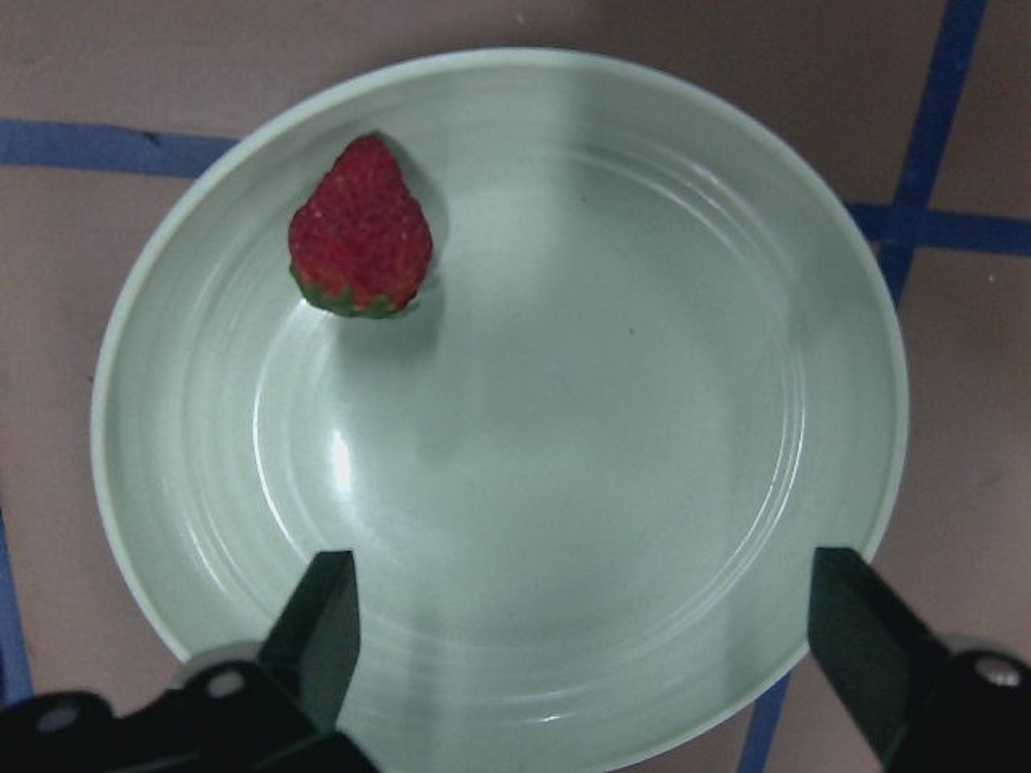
### With the gripper at the image centre, which of its sides is less likely to bump the strawberry near <360, 240>, right or left?
right

### Which side of the strawberry near <360, 240> would you tap to send it away from the middle of the picture, left or right?
right

